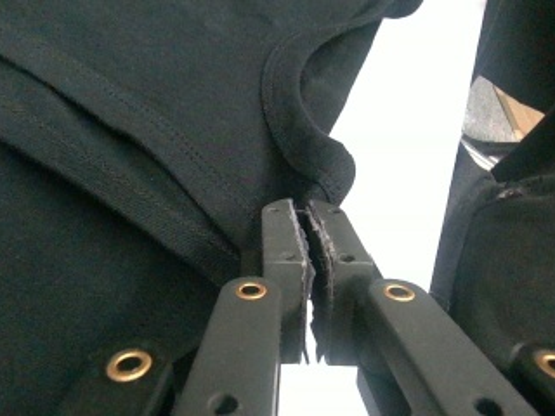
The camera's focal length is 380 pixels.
Q1. Figure out whether the spot at (x=144, y=99) or the spot at (x=514, y=297) is nearer the camera.
A1. the spot at (x=144, y=99)

Q2. Depth estimate for the spot at (x=326, y=222), please.
A2. 0.101 metres

Q3. How far does the spot at (x=384, y=23) lie from the point of view of this shot?
A3. 0.247 metres

Q4. Please tell me the depth of the spot at (x=212, y=127) as seen from the camera.
A4. 0.152 metres

Q5. For this image, is the spot at (x=477, y=130) less than 4 metres away from the camera? Yes or no?
A5. yes

